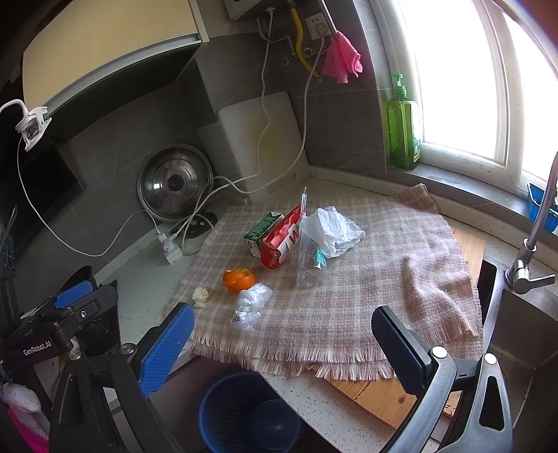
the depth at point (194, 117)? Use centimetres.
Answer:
Approximately 68.3 centimetres.
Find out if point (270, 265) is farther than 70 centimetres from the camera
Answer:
No
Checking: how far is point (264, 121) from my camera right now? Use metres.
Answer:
Roughly 0.669 metres from the viewpoint.
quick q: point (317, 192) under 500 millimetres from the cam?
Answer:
No
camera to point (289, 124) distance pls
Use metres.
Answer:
The camera is 0.734 metres from point (289, 124).
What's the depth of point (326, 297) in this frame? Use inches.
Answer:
Roughly 14.2 inches.
